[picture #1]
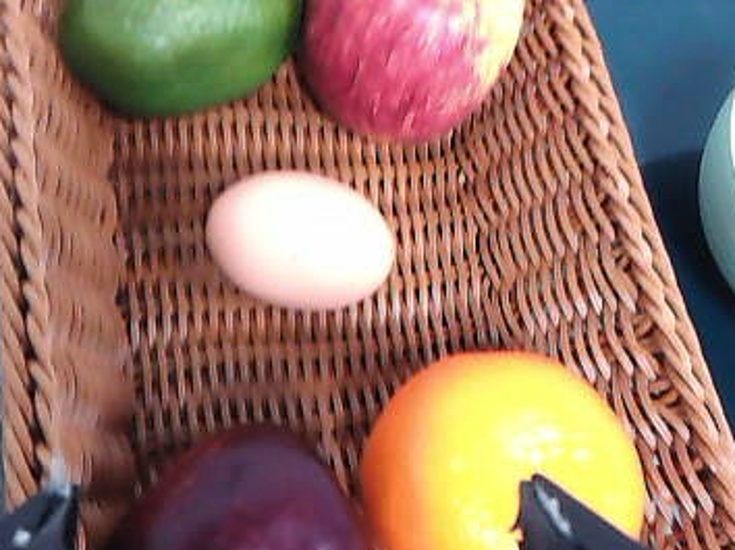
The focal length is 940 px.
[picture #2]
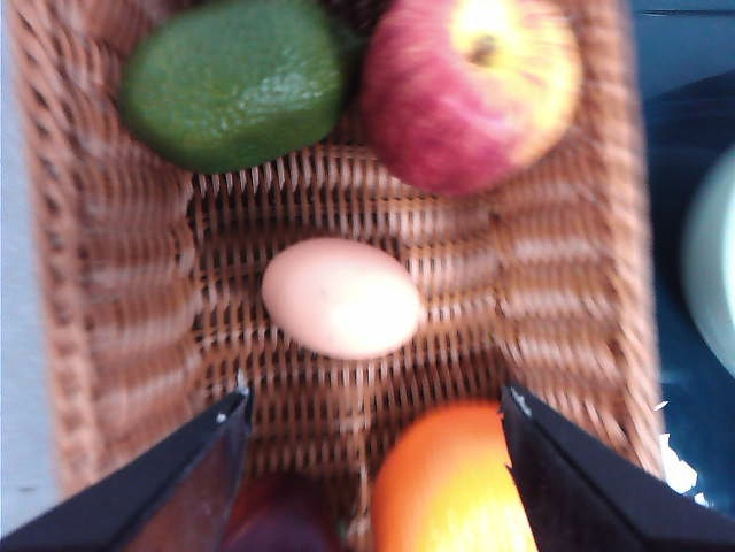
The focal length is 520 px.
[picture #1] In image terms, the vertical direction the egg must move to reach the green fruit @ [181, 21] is up.
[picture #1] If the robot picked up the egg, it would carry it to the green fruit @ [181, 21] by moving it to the left in the frame.
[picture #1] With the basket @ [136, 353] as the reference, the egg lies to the right in the picture.
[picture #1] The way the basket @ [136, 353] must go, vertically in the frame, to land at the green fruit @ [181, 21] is up.
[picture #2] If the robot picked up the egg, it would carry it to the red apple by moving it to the right in the frame.
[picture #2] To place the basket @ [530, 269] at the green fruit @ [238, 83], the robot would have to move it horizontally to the left in the image.
